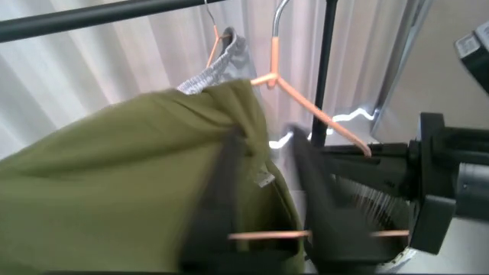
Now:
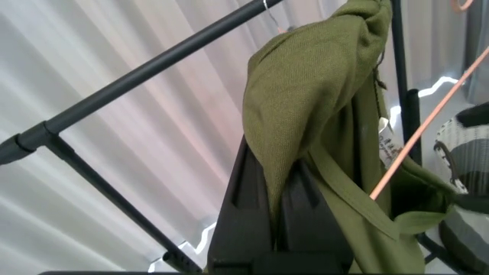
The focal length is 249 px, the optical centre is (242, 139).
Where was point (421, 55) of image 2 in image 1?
[348, 85]
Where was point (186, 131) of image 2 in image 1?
[107, 94]
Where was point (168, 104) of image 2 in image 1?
[92, 59]
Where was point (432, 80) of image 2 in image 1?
[351, 109]
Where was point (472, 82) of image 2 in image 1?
[378, 119]
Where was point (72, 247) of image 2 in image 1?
out of view
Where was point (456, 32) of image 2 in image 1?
[378, 75]
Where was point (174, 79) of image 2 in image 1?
[105, 35]
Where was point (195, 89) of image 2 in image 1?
[129, 53]
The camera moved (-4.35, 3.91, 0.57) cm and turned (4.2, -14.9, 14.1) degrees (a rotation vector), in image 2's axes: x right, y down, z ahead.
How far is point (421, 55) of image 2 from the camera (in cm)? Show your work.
Same point in image 1: (348, 85)
Lens distortion: small
With the camera's turn undone = (348, 85) rotated by (-4.2, 14.9, -14.1) degrees = (415, 61)
Parallax in x = 415 - 421 = -6 px, too small to triangulate
Depth by eye ≈ 146.8 cm
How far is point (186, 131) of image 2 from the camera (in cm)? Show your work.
Same point in image 1: (107, 94)
Lens distortion: small
With the camera's turn undone = (107, 94) rotated by (-4.2, 14.9, -14.1) degrees = (178, 139)
Parallax in x = 178 - 186 = -8 px, too small to triangulate
Depth by eye ≈ 121.7 cm
